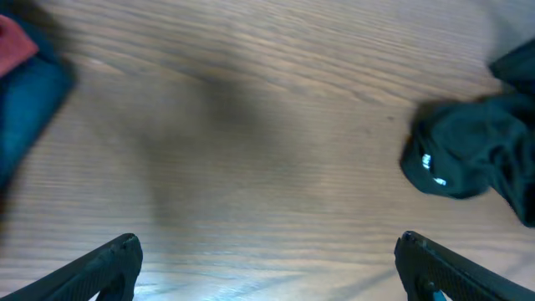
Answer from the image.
end effector advance needed to reach the dark fabric at column 469, row 154 (cm): 21
the dark fabric at column 469, row 154 left or right of hand: right
